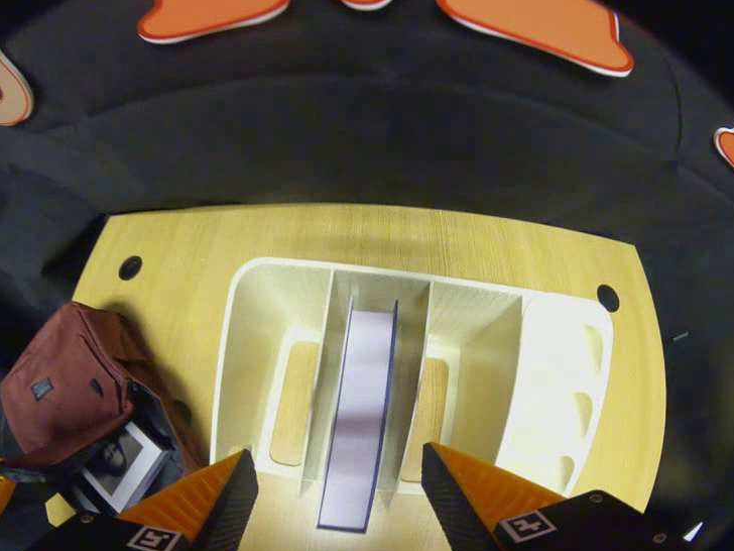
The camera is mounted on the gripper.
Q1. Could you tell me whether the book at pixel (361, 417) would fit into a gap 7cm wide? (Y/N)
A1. Y

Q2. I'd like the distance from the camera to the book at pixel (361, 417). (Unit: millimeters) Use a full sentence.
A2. The z-distance from the camera to the book at pixel (361, 417) is 175mm.

